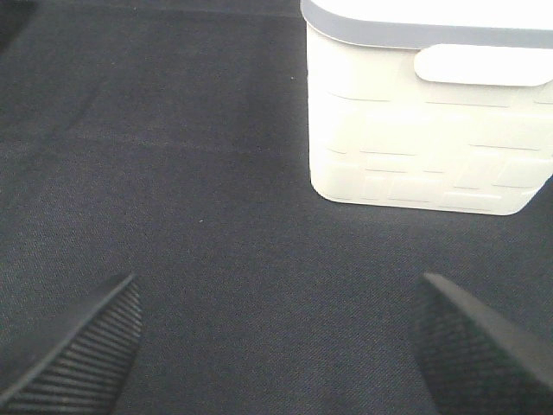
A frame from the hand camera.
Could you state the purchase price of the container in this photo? The price of the container cannot be determined from the photo.
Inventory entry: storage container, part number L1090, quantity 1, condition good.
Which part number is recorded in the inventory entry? Part number L1090.
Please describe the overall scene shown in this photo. A white plastic container with a brick-like pattern on its side rests on a dark fabric surface, partly cut off by the top and right edges of the view. Two dark, ridged gripper fingers are visible at the lower left and lower right. The fabric between them is empty.
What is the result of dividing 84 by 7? Dividing 84 by 7 gives 12.
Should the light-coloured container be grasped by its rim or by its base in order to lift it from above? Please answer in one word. Rim.
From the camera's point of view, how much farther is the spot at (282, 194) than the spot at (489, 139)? 10.3 centimetres
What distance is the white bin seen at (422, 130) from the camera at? 26.7 centimetres
